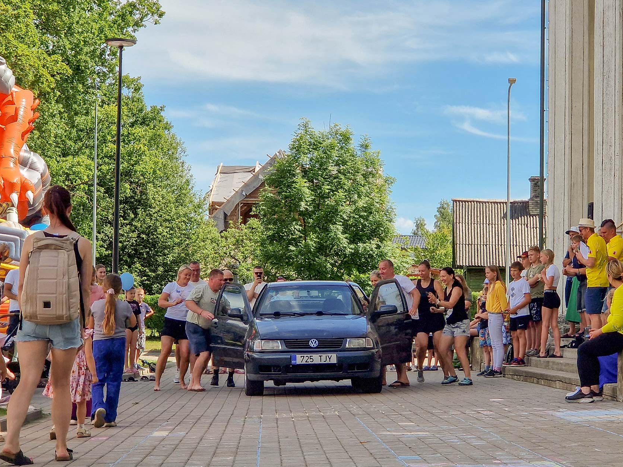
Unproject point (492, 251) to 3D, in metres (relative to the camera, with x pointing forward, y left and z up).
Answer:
(68.62, -13.17, -1.30)

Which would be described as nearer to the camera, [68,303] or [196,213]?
[68,303]

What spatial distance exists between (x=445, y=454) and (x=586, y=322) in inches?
355

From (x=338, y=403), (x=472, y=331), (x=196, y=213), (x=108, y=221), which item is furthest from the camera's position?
(x=196, y=213)

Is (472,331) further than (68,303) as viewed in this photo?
Yes

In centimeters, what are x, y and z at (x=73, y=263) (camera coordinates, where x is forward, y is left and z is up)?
(737, 188, -23)

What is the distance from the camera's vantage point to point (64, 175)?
43.0 meters

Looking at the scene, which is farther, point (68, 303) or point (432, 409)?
point (432, 409)

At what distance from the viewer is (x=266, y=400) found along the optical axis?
44.2 feet

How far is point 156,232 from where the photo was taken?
53.5m

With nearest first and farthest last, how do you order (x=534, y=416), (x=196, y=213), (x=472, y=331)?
(x=534, y=416)
(x=472, y=331)
(x=196, y=213)

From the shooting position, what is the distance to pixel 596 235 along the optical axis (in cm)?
1387

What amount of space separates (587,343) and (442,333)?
4552 mm

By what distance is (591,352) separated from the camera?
11.7 metres

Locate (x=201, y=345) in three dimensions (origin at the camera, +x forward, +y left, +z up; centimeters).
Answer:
(1569, 184, -188)

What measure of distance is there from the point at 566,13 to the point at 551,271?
9544 mm

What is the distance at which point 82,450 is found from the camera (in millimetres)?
8178

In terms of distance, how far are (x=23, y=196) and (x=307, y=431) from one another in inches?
867

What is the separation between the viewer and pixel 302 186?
51.9 meters

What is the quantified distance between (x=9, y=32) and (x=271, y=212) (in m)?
23.6

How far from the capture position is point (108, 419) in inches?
399

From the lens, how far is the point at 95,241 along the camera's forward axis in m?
43.0

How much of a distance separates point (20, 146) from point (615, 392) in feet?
71.2
